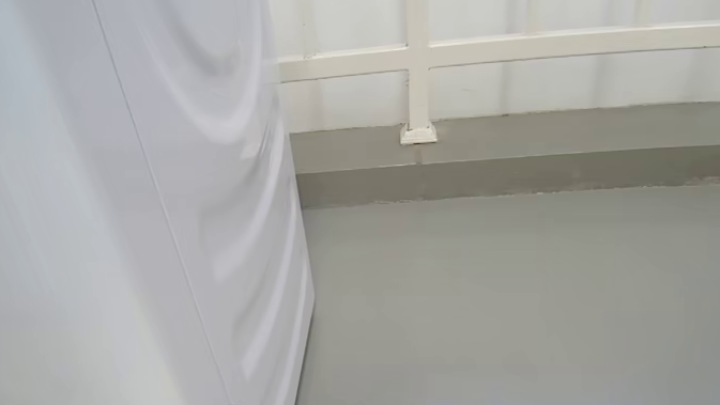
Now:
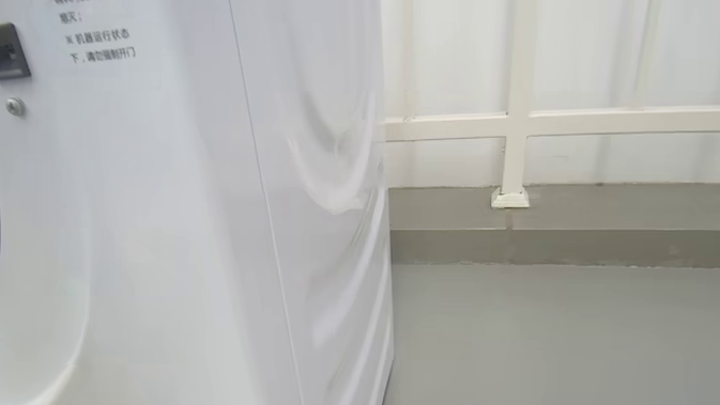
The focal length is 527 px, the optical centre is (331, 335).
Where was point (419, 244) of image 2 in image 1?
[331, 186]
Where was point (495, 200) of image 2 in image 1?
[404, 136]
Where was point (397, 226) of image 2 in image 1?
[304, 168]
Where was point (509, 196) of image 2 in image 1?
[417, 131]
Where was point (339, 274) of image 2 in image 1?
[239, 208]
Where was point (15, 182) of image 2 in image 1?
out of view
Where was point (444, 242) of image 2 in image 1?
[358, 182]
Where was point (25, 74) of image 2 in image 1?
out of view
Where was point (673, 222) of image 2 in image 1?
[573, 147]
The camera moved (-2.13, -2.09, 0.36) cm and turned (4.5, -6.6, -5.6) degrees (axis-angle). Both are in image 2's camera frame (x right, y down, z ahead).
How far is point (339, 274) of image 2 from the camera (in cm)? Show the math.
Same point in image 1: (239, 208)
Lens distortion: small
Corrected for the turn = (239, 208) rotated by (-4.5, 6.6, 5.6) degrees = (312, 247)
Shift in x = 312 - 339 = -27 px
Pixels from centre = 312 - 331 = -19 px
Depth = (focal length · move right - pixels from centre · move ahead) / shift = (527 · (-2.13) - (-19) · 0.36) / (-27) = (-1122.51 - (-6.84)) / (-27) = -1115.67 / (-27) = 41.3 cm
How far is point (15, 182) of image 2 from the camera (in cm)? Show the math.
Same point in image 1: out of view, so can't triangulate
Depth ≈ 25.4 cm
